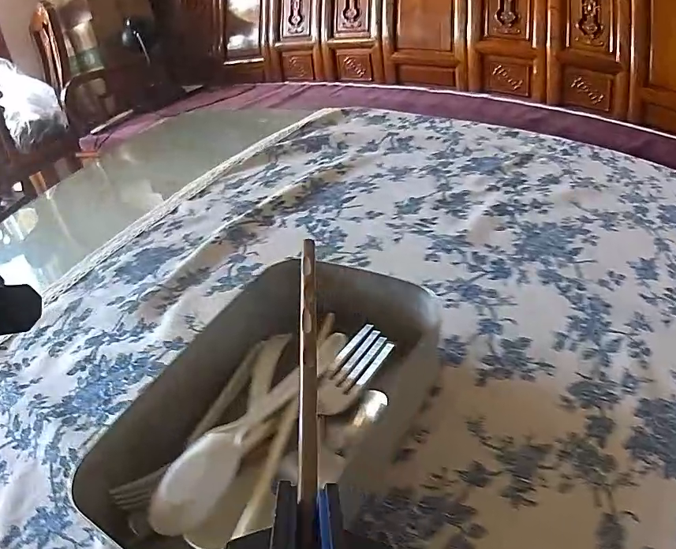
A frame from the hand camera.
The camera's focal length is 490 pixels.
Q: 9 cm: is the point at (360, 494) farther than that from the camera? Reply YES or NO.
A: YES
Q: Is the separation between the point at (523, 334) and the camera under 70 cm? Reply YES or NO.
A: YES
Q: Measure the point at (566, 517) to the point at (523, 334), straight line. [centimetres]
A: 13.7 cm
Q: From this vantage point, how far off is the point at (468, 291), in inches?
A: 14.3 in
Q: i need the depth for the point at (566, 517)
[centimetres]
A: 20.6 cm
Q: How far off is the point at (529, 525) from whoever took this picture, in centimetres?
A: 20.6 cm
